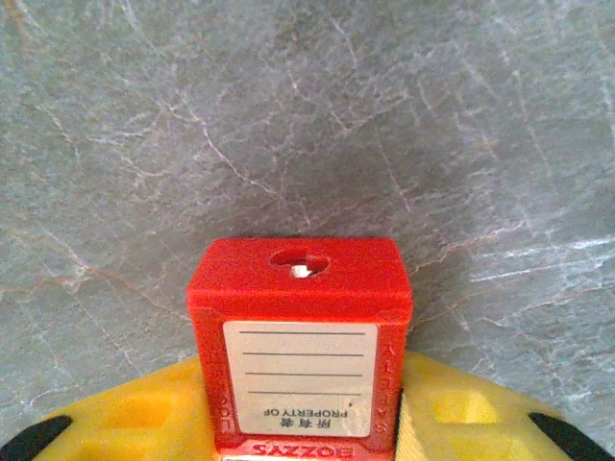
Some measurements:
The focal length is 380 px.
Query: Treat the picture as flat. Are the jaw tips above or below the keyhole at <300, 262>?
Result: The jaw tips appear below the keyhole at <300, 262> in the picture.
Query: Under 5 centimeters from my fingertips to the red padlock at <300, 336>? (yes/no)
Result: yes
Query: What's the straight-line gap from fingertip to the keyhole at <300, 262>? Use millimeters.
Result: The straight-line distance between the gripper tips and the keyhole at <300, 262> is 34 millimeters.
